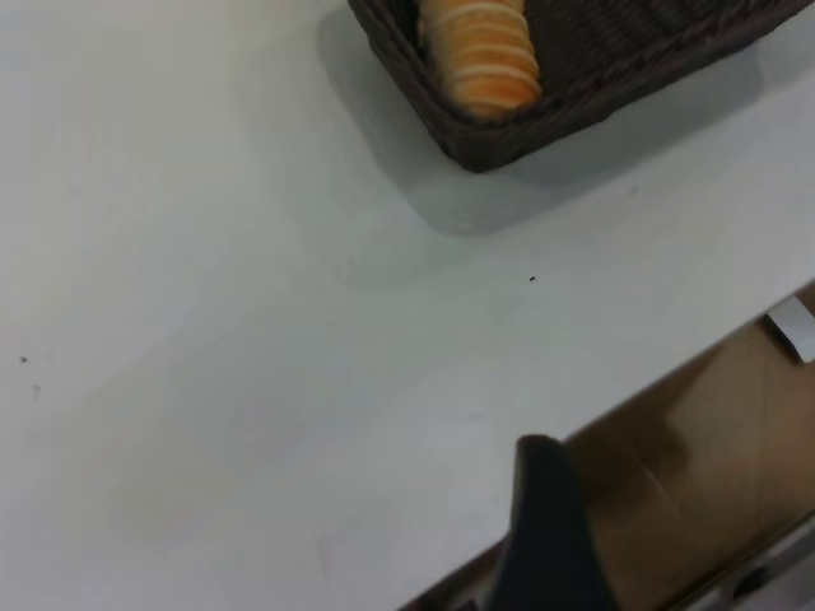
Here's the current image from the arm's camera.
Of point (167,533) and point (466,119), point (167,533) is lower.
